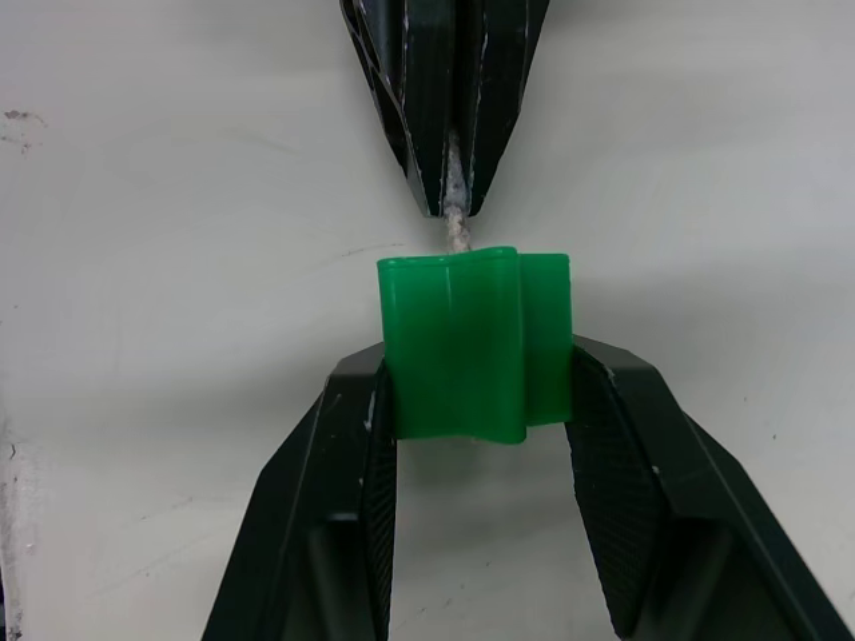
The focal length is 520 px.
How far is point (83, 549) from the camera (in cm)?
9.6
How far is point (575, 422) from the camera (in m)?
0.086
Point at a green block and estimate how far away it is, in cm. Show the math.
Position in the image: (476, 321)
Edge pixels: (472, 251), (480, 436)
Size in pixels = √((480 - 472)² + (436 - 251)²) = 185 px
Real size ≈ 2.9 cm
Depth = focal length × real size / size in pixels = 520 × 2.9 / 185 = 8.2 cm
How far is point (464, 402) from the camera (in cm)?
8.3
